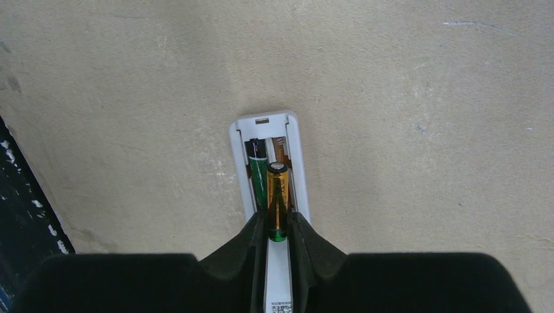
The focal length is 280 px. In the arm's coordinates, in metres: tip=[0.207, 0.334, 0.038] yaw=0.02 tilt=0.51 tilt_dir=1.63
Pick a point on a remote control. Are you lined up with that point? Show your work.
Remote control: pixel (264, 125)
Where the gripper would land: (280, 190)
Offset right in the picture ≈ -0.007 m
Offset up in the picture ≈ 0.043 m
Picture right, in the arm's axes = (cos(yaw), sin(yaw)) = (cos(0.02), sin(0.02)) = (1.000, 0.020)
Picture up, in the arm's axes = (-sin(yaw), cos(yaw)) = (-0.020, 1.000)
Move = offset right * picture right + offset up * picture up = -0.007 * (1.000, 0.020) + 0.043 * (-0.020, 1.000) = (-0.008, 0.043) m
New position = tip + move = (0.207, 0.334) + (-0.008, 0.043) = (0.199, 0.377) m
Distance to move = sqrt((-0.008)^2 + 0.043^2) = 0.044 m
Lined up (within 0.02 m)? 0.044 >= 0.02, so no
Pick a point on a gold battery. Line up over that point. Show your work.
Gold battery: pixel (277, 192)
Where the gripper would land: (280, 190)
Offset right in the picture ≈ -0.001 m
Offset up in the picture ≈ 0.015 m
Picture right, in the arm's axes = (cos(yaw), sin(yaw)) = (cos(0.02), sin(0.02)) = (1.000, 0.020)
Picture up, in the arm's axes = (-sin(yaw), cos(yaw)) = (-0.020, 1.000)
Move = offset right * picture right + offset up * picture up = -0.001 * (1.000, 0.020) + 0.015 * (-0.020, 1.000) = (-0.001, 0.015) m
New position = tip + move = (0.207, 0.334) + (-0.001, 0.015) = (0.206, 0.349) m
Distance to move = sqrt((-0.001)^2 + 0.015^2) = 0.015 m
Lined up to begin with (within 0.02 m)? 0.015 < 0.02, so yes
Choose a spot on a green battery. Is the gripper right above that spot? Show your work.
Green battery: pixel (259, 175)
Where the gripper would land: (280, 190)
Offset right in the picture ≈ -0.011 m
Offset up in the picture ≈ 0.017 m
Picture right, in the arm's axes = (cos(yaw), sin(yaw)) = (cos(0.02), sin(0.02)) = (1.000, 0.020)
Picture up, in the arm's axes = (-sin(yaw), cos(yaw)) = (-0.020, 1.000)
Move = offset right * picture right + offset up * picture up = -0.011 * (1.000, 0.020) + 0.017 * (-0.020, 1.000) = (-0.011, 0.017) m
New position = tip + move = (0.207, 0.334) + (-0.011, 0.017) = (0.196, 0.351) m
Distance to move = sqrt((-0.011)^2 + 0.017^2) = 0.02025 m
Lined up (within 0.02 m)? 0.02025 >= 0.02, so no
